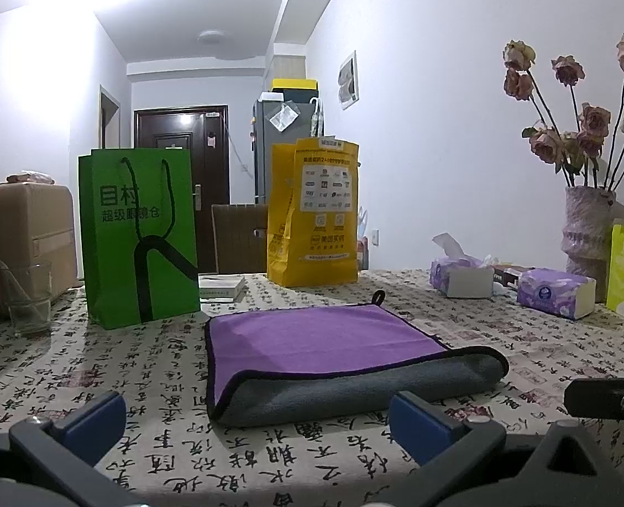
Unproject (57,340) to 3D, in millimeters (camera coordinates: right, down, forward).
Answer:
(-351, 116, 485)

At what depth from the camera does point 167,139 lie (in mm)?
4749

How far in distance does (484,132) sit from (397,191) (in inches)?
30.62

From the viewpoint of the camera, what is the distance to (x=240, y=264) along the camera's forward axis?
1587 mm

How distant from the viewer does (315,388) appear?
338 mm

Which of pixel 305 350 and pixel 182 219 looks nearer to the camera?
pixel 305 350

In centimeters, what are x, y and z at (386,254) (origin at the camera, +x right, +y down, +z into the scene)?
(40.3, 0.2, 222.7)

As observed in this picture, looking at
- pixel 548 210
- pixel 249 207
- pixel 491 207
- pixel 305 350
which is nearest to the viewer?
pixel 305 350

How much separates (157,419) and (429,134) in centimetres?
164.8

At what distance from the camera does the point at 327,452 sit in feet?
0.911

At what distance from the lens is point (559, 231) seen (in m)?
0.983

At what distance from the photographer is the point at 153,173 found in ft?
1.941

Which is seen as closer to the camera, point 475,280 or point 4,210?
point 4,210

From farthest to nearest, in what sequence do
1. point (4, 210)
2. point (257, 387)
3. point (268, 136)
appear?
1. point (268, 136)
2. point (4, 210)
3. point (257, 387)

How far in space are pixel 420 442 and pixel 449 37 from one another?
5.450ft

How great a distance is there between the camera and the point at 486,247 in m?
1.337

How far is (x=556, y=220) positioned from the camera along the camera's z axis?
0.993 m

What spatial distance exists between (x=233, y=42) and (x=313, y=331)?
14.414 feet

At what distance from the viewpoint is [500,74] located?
1.159 metres

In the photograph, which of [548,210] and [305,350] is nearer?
[305,350]

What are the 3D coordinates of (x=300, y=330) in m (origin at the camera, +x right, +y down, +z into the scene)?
(-0.014, 0.104, 0.556)

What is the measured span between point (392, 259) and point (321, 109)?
180.8 cm

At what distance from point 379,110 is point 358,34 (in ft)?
2.126
